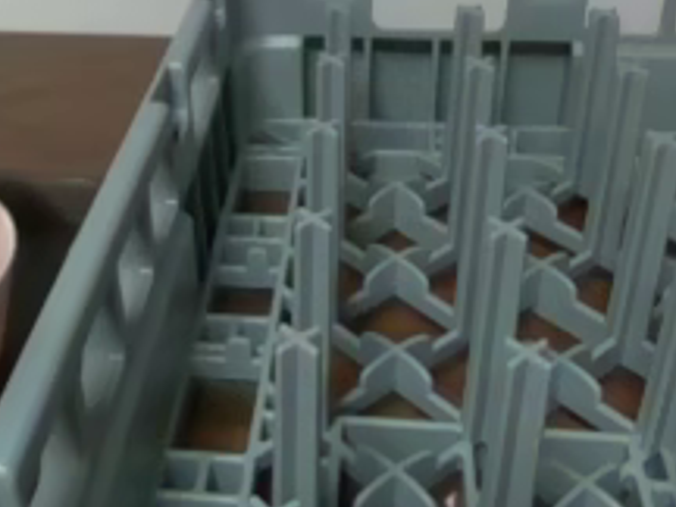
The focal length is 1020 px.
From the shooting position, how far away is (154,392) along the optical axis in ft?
0.974

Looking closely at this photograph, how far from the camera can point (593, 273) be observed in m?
0.406

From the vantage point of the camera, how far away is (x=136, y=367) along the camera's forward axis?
0.915 feet

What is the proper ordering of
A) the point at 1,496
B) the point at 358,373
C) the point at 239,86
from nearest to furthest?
the point at 1,496, the point at 358,373, the point at 239,86

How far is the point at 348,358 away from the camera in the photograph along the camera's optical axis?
34.3cm

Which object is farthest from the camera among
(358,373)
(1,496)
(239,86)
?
(239,86)

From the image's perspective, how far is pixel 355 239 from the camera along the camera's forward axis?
0.415 meters

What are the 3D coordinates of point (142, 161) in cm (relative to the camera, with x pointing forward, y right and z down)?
(28.6, -5.6, -2.7)

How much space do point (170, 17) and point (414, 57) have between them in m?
0.208

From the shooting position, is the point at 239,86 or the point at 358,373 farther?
the point at 239,86

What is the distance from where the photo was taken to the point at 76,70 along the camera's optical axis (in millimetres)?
565

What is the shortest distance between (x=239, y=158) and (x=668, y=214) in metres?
0.186

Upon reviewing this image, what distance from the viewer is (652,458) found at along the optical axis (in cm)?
30.6

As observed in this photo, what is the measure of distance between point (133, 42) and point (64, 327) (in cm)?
41.0

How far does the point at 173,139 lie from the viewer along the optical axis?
327 mm

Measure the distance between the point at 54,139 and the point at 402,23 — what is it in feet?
0.591

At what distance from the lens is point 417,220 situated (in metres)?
0.410

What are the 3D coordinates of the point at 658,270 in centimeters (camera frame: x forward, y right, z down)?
(34.4, 10.4, 0.5)

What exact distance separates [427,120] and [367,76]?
34mm

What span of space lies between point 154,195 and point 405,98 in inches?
7.34

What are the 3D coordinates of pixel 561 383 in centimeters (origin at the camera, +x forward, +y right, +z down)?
(33.9, 7.1, 4.1)

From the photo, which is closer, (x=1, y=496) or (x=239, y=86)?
(x=1, y=496)
